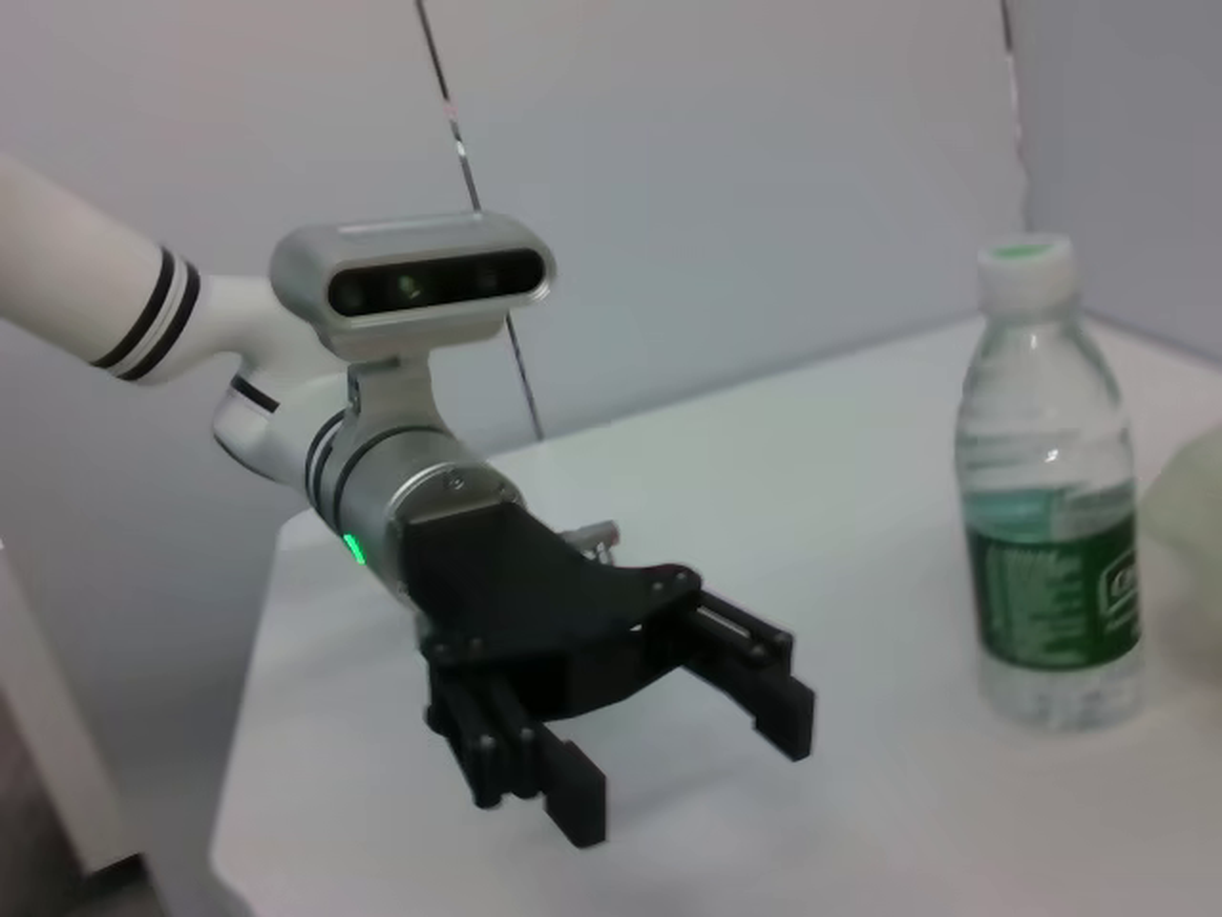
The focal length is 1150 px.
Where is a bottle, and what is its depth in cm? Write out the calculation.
Pixel: (1051, 497)
Opposite edges: (1024, 235), (1068, 728)
Size in the image = sqrt((1068 - 1024)^2 + (728 - 235)^2) = 495 px
Real size: about 18.1 cm
Depth = focal length * real size / size in the image = 1150 * 18.1 / 495 = 42.1 cm
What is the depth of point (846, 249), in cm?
87.2
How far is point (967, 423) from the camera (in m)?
0.41
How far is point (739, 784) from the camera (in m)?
0.45
